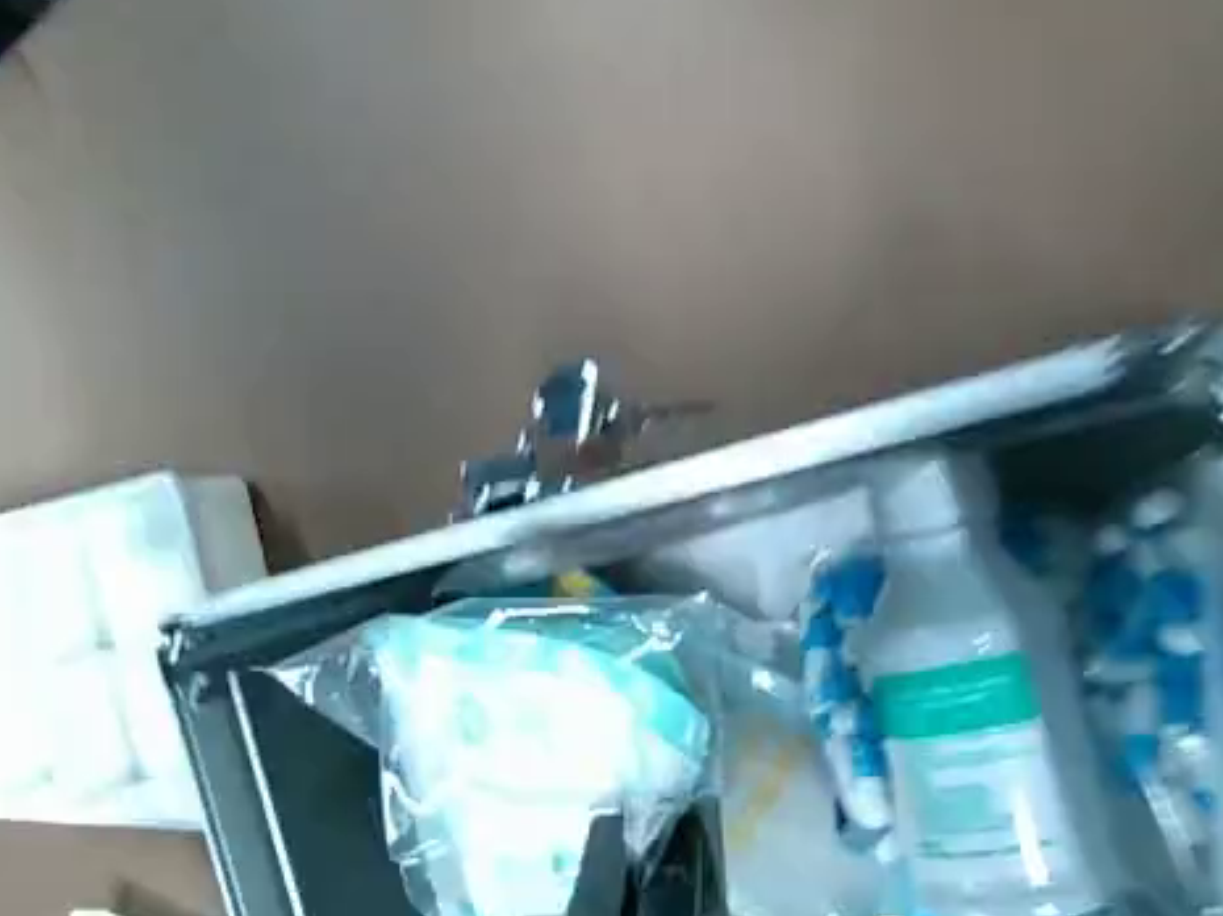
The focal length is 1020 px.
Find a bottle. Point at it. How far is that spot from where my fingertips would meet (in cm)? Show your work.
Where the fingertips would meet: pixel (652, 864), depth ≈ 15.6 cm
Bottle: pixel (963, 661), depth ≈ 20.9 cm
Ahead = object depth - fingertip depth = 20.9 - 15.6 = 5.3 cm
Right of the fingertips ≈ 6.1 cm
Down from the fingertips ≈ -2.3 cm
Straight-line distance = √(ahead² + right² + down²) = √(5.3² + 6.1² + (-2.3)²) = 8.4 cm
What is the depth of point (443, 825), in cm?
17.3
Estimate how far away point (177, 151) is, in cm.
40.3
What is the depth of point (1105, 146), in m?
0.237
